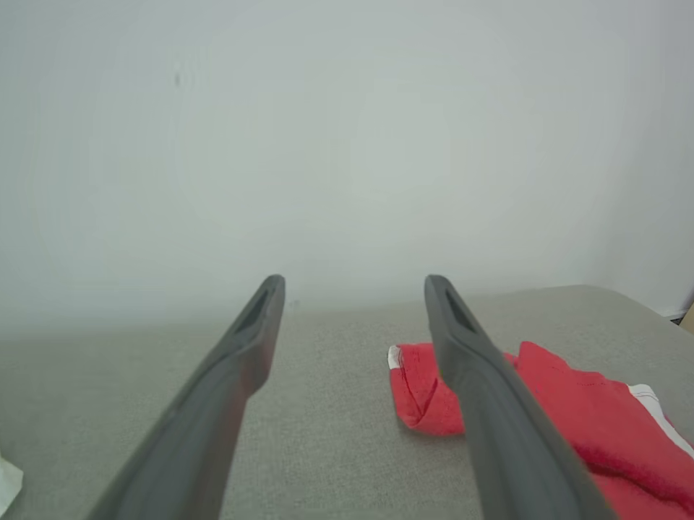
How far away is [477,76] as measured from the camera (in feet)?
1.70

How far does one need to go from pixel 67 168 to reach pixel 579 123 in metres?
0.79

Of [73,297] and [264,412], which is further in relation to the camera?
[73,297]

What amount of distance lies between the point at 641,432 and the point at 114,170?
55.8cm

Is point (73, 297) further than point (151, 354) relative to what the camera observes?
Yes

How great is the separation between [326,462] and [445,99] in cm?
49.1

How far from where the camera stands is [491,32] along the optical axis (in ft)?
1.62

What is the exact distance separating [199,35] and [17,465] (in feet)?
1.40

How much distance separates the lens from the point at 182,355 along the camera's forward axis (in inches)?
13.52

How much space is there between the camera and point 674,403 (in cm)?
35.0

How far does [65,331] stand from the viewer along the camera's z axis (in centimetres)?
48.8

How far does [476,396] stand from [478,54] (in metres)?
0.56

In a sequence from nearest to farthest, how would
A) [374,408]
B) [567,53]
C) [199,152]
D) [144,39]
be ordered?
[374,408], [144,39], [199,152], [567,53]

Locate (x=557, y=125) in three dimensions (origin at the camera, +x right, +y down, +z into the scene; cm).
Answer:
(36.6, -23.5, 60.1)

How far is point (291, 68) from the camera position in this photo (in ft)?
1.42

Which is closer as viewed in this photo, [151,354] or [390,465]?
[390,465]

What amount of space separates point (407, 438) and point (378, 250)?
357 mm

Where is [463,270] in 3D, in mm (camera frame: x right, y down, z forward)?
(225, 20, 682)

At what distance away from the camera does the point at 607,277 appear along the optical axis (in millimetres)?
849

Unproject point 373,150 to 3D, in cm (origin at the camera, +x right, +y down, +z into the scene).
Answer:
(3.9, -16.1, 51.6)

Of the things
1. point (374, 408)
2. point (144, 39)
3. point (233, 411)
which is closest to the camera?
point (233, 411)

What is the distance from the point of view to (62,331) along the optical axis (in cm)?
48.8

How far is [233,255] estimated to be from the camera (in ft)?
1.71
